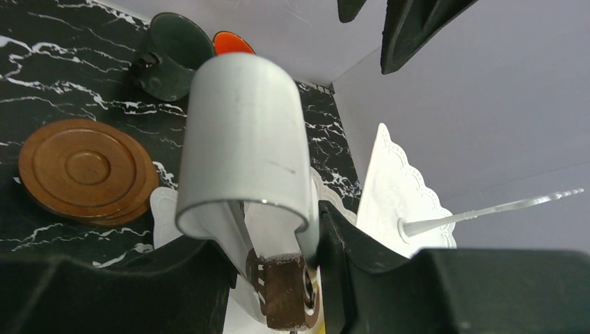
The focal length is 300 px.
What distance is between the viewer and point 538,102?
54.7cm

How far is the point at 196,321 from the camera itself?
0.07 meters

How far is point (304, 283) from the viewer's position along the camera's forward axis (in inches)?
4.57

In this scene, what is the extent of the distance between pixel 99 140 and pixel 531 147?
68.7cm

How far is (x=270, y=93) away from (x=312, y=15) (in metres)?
0.59

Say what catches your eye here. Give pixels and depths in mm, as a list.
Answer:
- small brown pastry (285, 292): 115 mm

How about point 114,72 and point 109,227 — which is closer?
point 109,227

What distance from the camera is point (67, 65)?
36.5cm

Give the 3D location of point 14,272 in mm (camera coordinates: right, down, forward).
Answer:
(-30, 11, 32)

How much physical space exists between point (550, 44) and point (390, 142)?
0.49m

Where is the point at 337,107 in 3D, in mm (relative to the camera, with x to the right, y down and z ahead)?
(112, -168, 812)

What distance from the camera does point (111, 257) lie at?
32.2cm

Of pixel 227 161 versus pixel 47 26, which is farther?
pixel 47 26

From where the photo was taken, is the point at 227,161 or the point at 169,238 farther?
the point at 169,238

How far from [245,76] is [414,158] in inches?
26.33

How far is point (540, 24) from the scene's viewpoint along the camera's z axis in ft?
1.79

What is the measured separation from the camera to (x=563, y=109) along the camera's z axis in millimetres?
524

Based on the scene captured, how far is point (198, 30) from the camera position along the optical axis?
423mm
